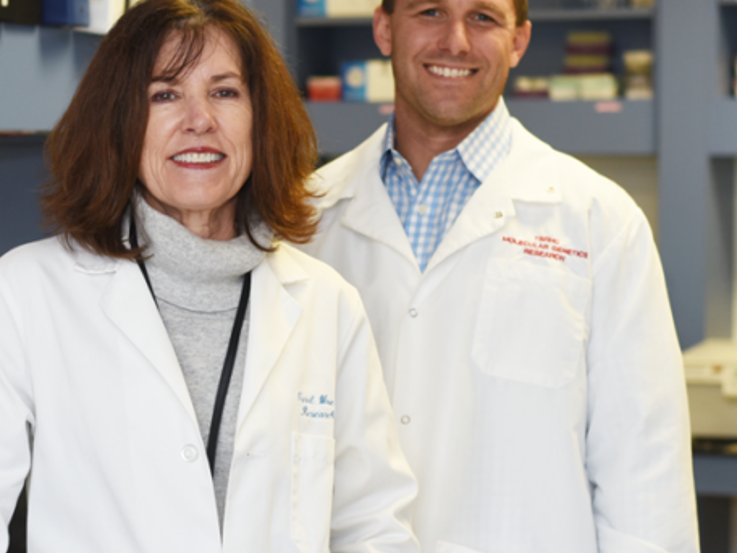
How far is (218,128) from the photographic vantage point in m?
1.42

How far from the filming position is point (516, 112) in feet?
15.2

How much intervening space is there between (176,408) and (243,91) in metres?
0.33

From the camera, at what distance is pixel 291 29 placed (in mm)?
4984

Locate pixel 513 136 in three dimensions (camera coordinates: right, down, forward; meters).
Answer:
(0.20, -0.19, 1.99)

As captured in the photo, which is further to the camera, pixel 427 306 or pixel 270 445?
pixel 427 306

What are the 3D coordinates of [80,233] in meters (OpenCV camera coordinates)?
(-0.29, -0.04, 1.42)

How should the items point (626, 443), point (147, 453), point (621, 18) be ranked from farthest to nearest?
point (621, 18), point (626, 443), point (147, 453)

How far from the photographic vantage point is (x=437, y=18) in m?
1.91

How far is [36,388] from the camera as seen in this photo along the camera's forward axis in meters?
1.38

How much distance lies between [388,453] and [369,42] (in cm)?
385

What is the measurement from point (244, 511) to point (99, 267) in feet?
0.92

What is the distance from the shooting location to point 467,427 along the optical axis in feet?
6.09

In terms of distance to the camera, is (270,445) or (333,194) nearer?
(270,445)

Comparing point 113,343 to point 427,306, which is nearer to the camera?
point 113,343

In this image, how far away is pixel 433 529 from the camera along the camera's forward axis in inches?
73.1

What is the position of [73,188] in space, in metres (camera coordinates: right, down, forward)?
(-0.29, -0.09, 1.43)

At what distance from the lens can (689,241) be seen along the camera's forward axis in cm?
441

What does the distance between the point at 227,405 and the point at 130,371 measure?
4.1 inches

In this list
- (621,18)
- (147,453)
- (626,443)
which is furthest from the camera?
(621,18)

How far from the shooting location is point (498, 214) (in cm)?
189

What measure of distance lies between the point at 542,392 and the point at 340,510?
41 centimetres

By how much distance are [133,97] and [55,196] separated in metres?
0.13
